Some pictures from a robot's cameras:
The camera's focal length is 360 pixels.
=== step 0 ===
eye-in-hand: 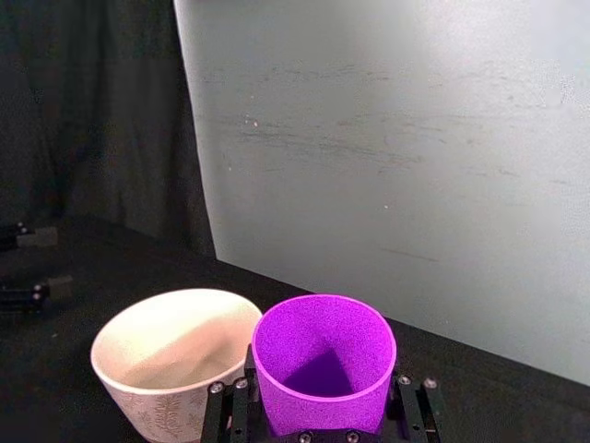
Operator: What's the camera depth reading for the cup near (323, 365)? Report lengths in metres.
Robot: 0.160
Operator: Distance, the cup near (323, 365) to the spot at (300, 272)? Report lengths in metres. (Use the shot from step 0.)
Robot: 0.738
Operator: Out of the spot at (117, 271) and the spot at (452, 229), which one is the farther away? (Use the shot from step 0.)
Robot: spot at (452, 229)
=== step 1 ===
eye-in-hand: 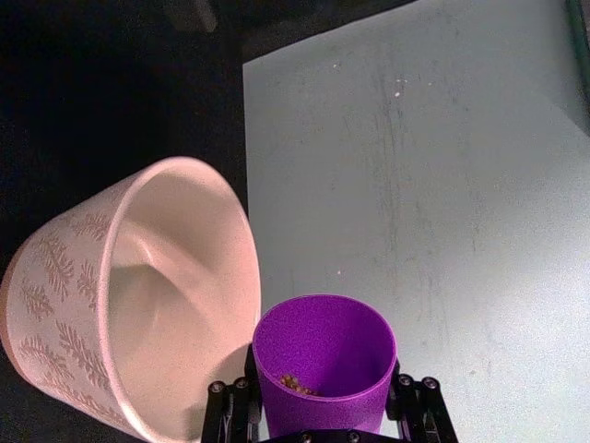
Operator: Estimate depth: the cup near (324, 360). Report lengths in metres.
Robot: 0.159
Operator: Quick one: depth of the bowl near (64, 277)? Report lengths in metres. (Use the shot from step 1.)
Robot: 0.132
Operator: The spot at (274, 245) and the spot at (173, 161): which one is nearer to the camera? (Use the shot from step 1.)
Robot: spot at (173, 161)
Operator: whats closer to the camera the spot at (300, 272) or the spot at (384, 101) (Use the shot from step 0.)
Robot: spot at (384, 101)
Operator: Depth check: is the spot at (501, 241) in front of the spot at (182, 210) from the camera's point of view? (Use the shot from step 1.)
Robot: no
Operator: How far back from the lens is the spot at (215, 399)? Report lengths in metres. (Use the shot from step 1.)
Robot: 0.126
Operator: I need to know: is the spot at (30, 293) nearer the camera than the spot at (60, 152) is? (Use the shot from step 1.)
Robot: yes
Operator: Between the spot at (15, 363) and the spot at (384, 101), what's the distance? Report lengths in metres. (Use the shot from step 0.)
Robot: 0.651
